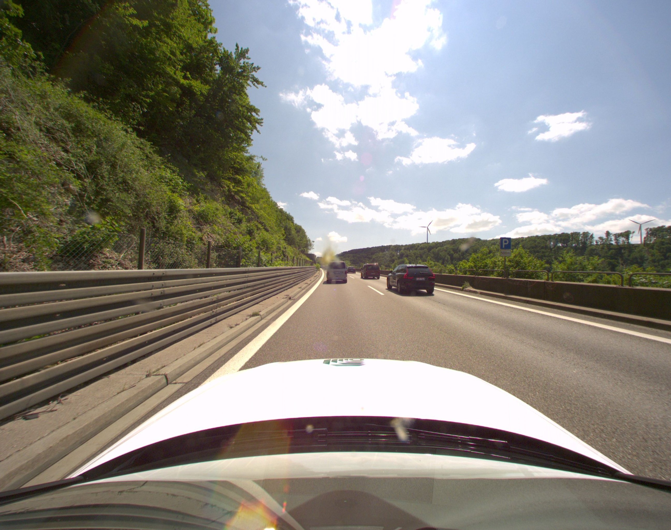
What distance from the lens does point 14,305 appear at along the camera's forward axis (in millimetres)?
2300

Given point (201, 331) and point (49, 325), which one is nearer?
point (49, 325)

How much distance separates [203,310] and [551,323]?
8.52m

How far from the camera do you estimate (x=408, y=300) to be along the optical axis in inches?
438

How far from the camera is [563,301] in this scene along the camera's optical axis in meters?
8.84

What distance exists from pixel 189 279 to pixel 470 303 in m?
9.65

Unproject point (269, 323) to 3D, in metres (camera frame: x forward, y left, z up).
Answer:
(6.69, 1.88, -1.59)

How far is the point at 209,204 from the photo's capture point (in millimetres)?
13655

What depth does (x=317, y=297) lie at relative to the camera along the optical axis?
12430mm

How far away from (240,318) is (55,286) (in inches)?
172

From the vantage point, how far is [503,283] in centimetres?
1207

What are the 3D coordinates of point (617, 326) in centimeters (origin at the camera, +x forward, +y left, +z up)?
(591, -651, -147)

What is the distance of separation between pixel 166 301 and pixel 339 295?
935 cm

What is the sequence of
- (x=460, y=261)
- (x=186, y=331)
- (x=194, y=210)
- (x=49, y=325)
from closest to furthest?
(x=49, y=325)
(x=186, y=331)
(x=194, y=210)
(x=460, y=261)

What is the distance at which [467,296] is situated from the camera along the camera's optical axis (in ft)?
39.4

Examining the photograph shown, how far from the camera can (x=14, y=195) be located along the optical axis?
4.12 m

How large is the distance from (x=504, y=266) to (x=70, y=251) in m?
23.7

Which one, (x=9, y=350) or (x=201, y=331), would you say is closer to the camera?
(x=9, y=350)

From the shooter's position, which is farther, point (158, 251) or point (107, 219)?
point (158, 251)

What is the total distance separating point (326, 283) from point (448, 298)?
40.5ft

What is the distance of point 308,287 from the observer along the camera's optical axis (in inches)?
716

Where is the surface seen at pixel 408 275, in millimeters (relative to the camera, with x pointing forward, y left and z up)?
(12811, -3482, -624)

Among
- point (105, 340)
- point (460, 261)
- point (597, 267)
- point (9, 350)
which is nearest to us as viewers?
point (9, 350)
